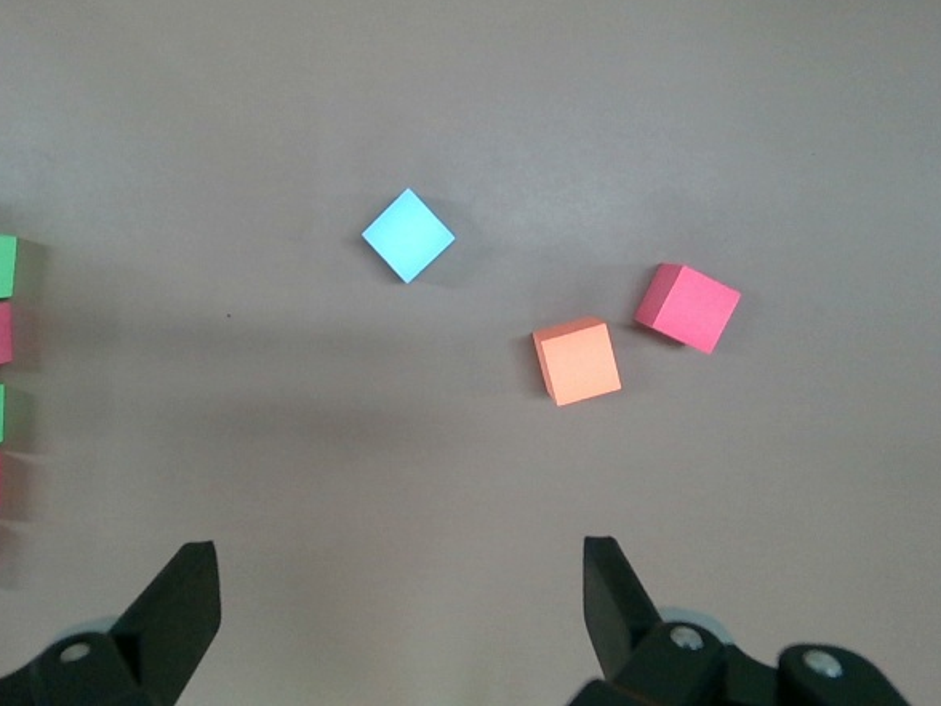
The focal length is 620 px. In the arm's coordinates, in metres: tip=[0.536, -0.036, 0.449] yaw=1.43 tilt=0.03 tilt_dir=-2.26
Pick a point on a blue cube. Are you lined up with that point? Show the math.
Blue cube: pixel (404, 234)
Going straight down, the gripper lands at: (438, 338)
Gap right in the image: about -0.028 m
Gap up in the image: about 0.099 m
Image right, in the arm's axes = (cos(yaw), sin(yaw)) = (cos(1.43), sin(1.43)) = (0.140, 0.990)
Image up, in the arm's axes = (-sin(yaw), cos(yaw)) = (-0.990, 0.140)
Move = gap right * image right + gap up * image up = -0.028 * (0.140, 0.990) + 0.099 * (-0.990, 0.140) = (-0.102, -0.014) m
Target = tip + move = (0.536, -0.036) + (-0.102, -0.014) = (0.434, -0.050) m
Distance to move = sqrt((-0.102)^2 + (-0.014)^2) = 0.103 m
Lined up (within 0.02 m)? 0.103 >= 0.02, so no
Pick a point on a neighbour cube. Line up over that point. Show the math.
Neighbour cube: pixel (575, 349)
Going straight down, the gripper lands at: (438, 338)
Gap right in the image: about 0.124 m
Gap up in the image: about -0.005 m
Image right, in the arm's axes = (cos(yaw), sin(yaw)) = (cos(1.43), sin(1.43)) = (0.140, 0.990)
Image up, in the arm's axes = (-sin(yaw), cos(yaw)) = (-0.990, 0.140)
Move = gap right * image right + gap up * image up = 0.124 * (0.140, 0.990) + (-0.005) * (-0.990, 0.140) = (0.022, 0.122) m
Target = tip + move = (0.536, -0.036) + (0.022, 0.122) = (0.558, 0.086) m
Distance to move = sqrt(0.022^2 + 0.122^2) = 0.124 m
Already lined up (within 0.02 m)? 0.124 >= 0.02, so no
